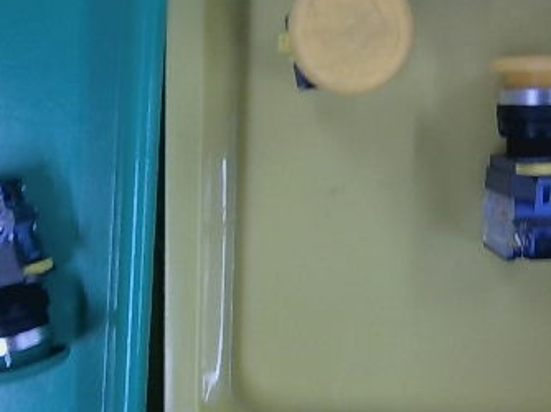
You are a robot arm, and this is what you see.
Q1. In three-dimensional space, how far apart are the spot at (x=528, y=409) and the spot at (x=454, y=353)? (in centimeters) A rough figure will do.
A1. 4 cm.

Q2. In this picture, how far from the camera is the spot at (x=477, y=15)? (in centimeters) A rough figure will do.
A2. 31 cm.

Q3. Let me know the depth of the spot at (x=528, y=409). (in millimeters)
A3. 331 mm.

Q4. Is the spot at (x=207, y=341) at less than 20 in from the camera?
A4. Yes.

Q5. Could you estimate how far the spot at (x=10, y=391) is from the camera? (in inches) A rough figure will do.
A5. 13 in.

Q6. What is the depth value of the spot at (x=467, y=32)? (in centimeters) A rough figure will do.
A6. 31 cm.

